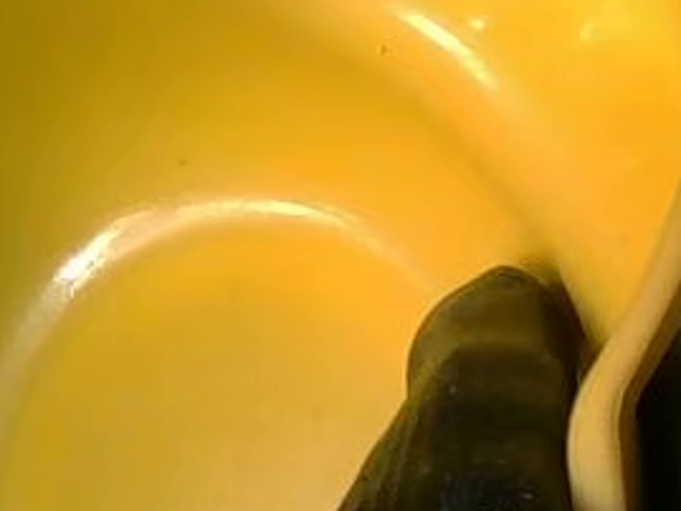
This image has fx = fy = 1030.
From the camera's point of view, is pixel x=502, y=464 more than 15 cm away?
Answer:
No
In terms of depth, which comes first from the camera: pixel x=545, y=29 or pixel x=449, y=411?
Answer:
Pixel x=449, y=411
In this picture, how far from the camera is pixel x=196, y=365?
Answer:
13.1 cm
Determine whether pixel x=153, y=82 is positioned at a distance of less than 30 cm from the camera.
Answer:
Yes
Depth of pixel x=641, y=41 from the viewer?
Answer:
8.9 cm
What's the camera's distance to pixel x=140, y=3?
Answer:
11.8 cm
